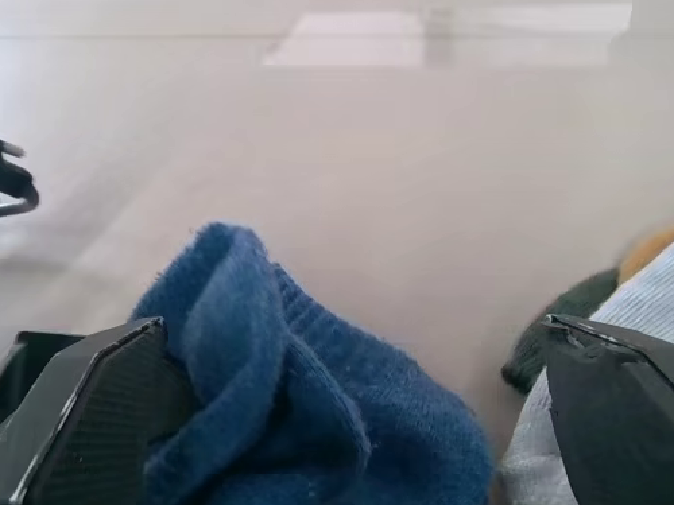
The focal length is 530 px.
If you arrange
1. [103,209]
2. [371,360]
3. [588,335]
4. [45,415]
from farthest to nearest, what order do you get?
[103,209], [371,360], [588,335], [45,415]

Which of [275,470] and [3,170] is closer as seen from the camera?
[275,470]

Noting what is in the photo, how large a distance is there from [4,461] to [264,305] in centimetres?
5.9

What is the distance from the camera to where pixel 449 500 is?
10.4 cm

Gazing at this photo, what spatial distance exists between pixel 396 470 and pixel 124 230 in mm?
181

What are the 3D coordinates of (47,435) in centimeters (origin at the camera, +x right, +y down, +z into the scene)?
(-3.4, 2.1, 5.9)

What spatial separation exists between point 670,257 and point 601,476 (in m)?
0.099

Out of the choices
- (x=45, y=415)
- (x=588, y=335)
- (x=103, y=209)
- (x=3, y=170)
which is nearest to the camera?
(x=45, y=415)

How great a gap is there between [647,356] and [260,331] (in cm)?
6.6

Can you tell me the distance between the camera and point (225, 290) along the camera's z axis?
11.7 cm

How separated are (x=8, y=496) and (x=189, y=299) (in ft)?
0.253

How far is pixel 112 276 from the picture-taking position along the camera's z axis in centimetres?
22.0

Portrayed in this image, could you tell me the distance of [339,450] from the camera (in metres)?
0.097

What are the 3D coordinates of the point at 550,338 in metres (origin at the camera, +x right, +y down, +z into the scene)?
(0.039, 0.016, 0.100)

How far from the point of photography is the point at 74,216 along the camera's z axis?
25.4 cm

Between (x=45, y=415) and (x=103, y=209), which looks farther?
(x=103, y=209)

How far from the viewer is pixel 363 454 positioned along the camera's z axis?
96 mm

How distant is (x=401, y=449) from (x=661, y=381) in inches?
2.01

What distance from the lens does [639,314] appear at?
0.466 feet

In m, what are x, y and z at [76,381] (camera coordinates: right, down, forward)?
(-0.034, 0.017, 0.067)

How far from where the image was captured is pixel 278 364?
10.2 centimetres

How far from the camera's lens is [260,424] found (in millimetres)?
100
